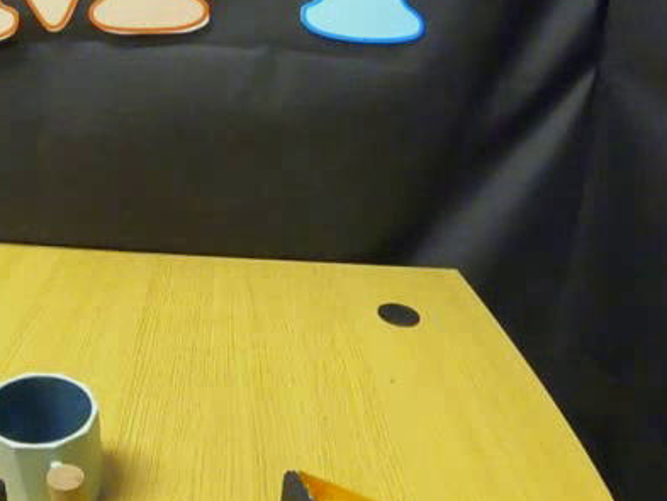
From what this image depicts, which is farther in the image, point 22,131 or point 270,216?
point 270,216

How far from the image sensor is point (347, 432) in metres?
0.466

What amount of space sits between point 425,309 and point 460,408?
0.196m

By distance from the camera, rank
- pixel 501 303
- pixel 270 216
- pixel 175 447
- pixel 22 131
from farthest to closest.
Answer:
pixel 501 303 → pixel 270 216 → pixel 22 131 → pixel 175 447

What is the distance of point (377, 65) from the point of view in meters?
0.703

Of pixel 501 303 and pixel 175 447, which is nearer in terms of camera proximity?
pixel 175 447

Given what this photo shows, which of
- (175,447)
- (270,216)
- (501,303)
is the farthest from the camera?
(501,303)

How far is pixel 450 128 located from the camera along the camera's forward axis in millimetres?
762

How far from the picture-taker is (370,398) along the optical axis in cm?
51.7

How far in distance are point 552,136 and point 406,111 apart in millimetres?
259

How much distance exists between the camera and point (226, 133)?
698 millimetres

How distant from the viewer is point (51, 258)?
0.671m

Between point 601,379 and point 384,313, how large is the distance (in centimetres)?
46.8

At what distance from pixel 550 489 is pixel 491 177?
535mm

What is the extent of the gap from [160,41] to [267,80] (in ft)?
0.491

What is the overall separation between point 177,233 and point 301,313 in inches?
9.25

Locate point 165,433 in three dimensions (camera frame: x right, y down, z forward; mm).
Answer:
(-134, 178, 424)

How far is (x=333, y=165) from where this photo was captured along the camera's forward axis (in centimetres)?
75.2

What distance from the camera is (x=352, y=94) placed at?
710 mm

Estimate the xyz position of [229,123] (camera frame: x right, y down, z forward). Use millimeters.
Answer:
(-129, -190, 692)

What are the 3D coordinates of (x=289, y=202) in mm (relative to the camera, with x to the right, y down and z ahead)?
(-60, -75, 764)

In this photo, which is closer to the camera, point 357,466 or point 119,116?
point 357,466

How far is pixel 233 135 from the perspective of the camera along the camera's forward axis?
70.1cm
